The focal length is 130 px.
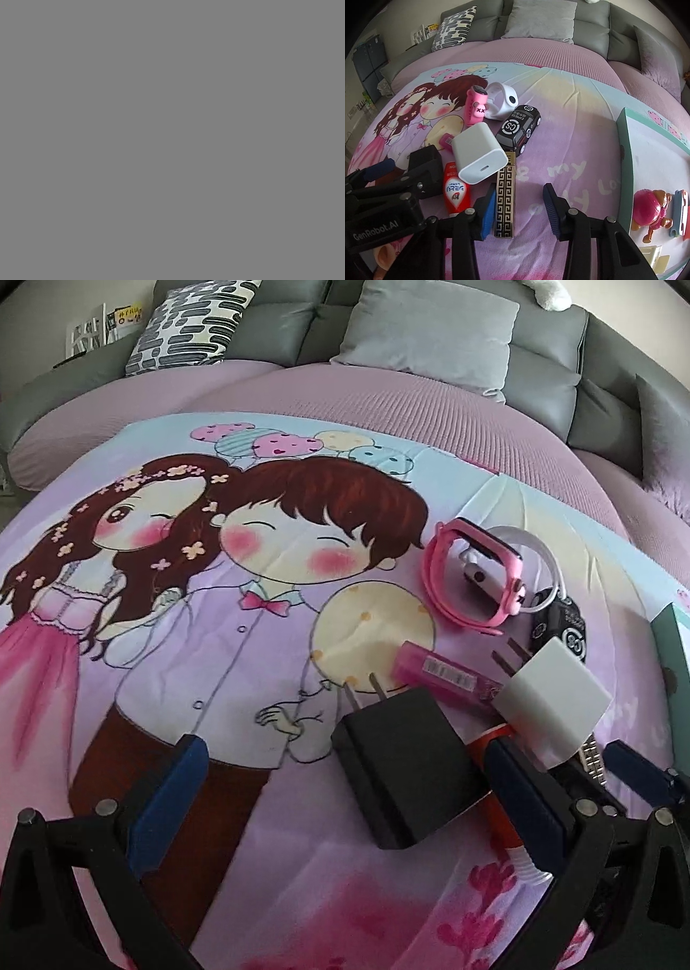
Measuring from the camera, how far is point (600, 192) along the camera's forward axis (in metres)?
0.115

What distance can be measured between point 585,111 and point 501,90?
0.124 meters

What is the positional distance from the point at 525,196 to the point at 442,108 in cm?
19.6

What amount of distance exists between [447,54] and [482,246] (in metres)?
0.892

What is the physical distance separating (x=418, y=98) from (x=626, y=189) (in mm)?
400

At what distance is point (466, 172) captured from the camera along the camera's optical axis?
3.82 inches

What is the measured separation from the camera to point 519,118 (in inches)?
5.41

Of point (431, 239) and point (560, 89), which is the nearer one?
point (431, 239)

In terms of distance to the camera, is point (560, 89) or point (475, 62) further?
point (475, 62)

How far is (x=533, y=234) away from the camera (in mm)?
98

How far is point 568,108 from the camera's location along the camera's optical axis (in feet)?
0.579

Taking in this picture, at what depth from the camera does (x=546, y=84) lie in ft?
0.700

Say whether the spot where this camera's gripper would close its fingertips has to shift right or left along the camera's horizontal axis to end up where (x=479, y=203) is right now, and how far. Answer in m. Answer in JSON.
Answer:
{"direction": "left", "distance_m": 0.030}

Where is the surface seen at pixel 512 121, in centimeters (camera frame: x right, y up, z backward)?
(-0.7, 3.1, -13.5)

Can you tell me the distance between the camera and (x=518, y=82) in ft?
0.718

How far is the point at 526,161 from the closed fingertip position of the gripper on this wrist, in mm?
28

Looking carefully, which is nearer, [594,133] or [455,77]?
[594,133]

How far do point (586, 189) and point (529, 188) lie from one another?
0.059 metres

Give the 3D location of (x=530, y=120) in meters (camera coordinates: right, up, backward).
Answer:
(0.012, 0.035, -0.142)

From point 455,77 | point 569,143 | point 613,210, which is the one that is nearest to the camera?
point 613,210

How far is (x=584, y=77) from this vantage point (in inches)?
9.76

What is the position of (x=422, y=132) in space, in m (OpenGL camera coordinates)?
(-0.154, 0.031, -0.168)

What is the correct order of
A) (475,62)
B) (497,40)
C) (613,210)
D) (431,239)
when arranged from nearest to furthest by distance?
(431,239) < (613,210) < (475,62) < (497,40)

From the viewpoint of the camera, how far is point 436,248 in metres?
0.045

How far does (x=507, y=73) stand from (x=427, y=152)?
218 millimetres

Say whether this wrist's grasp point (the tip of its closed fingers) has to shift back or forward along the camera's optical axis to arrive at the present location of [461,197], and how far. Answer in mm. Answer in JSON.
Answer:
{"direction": "back", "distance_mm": 25}

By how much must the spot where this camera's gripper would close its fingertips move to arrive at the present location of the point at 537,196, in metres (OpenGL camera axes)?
(0.015, -0.005, 0.011)
